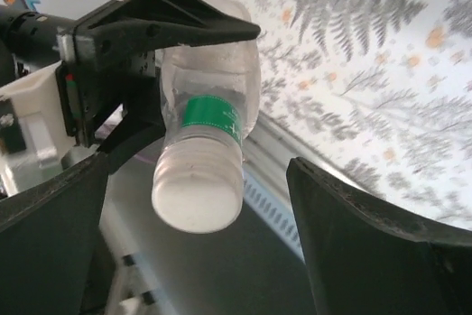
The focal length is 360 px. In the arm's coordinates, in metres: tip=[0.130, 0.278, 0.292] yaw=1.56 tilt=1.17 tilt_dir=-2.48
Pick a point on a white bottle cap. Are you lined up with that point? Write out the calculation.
White bottle cap: at (197, 199)
Spot straight below the gripper: (196, 161)
Error right in the picture: about 0.003 m
Error up in the picture: about -0.015 m
Picture right, in the arm's axes = (cos(yaw), sin(yaw)) = (cos(1.56), sin(1.56)) = (0.011, 1.000)
Picture up, in the arm's axes = (-sin(yaw), cos(yaw)) = (-1.000, 0.011)
Move = error right * picture right + error up * picture up = 0.003 * (0.011, 1.000) + (-0.015) * (-1.000, 0.011) = (0.015, 0.003) m
Target = tip + move = (0.130, 0.278) + (0.015, 0.003) = (0.145, 0.281) m
Distance to move = sqrt(0.015^2 + 0.003^2) = 0.015 m
Lined up (within 0.02 m)? 0.015 < 0.02, so yes
